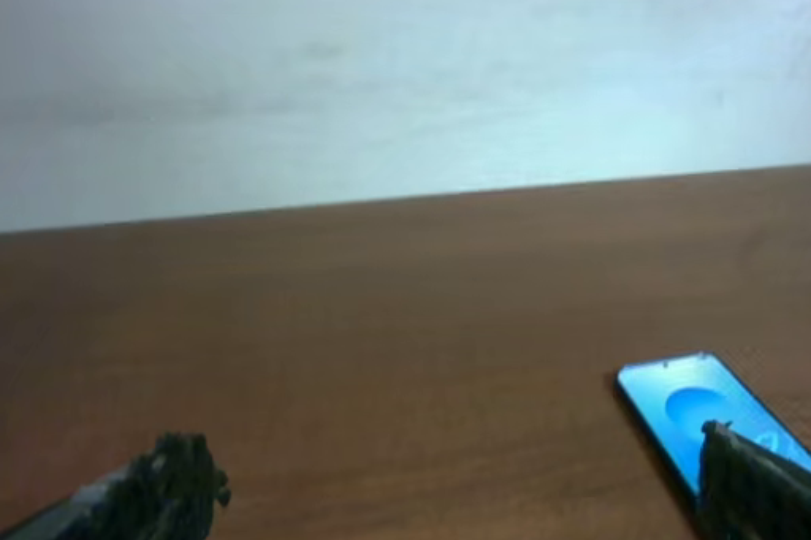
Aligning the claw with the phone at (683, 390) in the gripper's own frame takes 14.2 centimetres to the right and 13.5 centimetres down.
